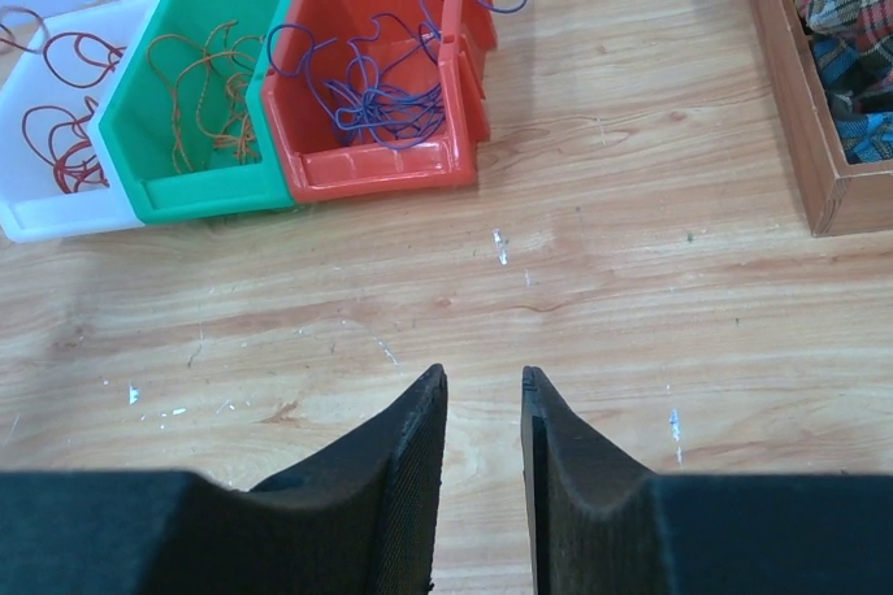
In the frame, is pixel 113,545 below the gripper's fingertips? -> yes
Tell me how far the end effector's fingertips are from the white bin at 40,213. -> about 16.7 in
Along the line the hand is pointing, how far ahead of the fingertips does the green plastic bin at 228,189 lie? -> about 8.2 in
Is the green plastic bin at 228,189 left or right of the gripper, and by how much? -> 6.9 in to the left
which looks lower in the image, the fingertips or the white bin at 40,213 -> the fingertips
